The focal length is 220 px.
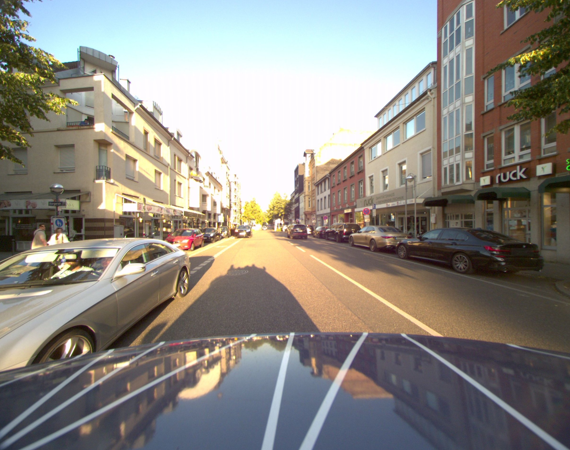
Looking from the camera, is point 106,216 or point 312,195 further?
point 312,195

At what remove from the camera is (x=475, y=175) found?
10.5 meters

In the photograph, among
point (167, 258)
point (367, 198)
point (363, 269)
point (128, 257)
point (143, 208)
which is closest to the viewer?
point (128, 257)

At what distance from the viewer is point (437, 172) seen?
1294cm

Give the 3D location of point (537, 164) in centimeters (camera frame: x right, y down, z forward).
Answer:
(981, -232, 802)

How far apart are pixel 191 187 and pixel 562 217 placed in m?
30.3

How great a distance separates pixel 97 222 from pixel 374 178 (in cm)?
2160

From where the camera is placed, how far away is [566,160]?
7.22 m

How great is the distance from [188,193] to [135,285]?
26.9 meters

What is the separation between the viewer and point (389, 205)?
15.9 m

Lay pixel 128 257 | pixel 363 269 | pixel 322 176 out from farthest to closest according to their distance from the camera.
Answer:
pixel 322 176, pixel 363 269, pixel 128 257

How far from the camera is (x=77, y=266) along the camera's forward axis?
3.07m

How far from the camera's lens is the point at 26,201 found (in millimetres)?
12301

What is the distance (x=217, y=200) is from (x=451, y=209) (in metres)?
38.4

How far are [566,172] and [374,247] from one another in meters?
7.38

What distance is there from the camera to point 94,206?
43.2 feet

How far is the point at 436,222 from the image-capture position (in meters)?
12.9

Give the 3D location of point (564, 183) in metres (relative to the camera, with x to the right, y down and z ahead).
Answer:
(8.63, -1.29, 6.35)

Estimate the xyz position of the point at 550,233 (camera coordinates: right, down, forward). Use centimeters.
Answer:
(1015, 31, 787)

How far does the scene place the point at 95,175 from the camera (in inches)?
527

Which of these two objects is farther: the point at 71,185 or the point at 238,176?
the point at 238,176

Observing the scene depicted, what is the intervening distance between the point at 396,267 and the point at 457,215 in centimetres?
787

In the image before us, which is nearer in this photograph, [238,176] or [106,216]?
[106,216]
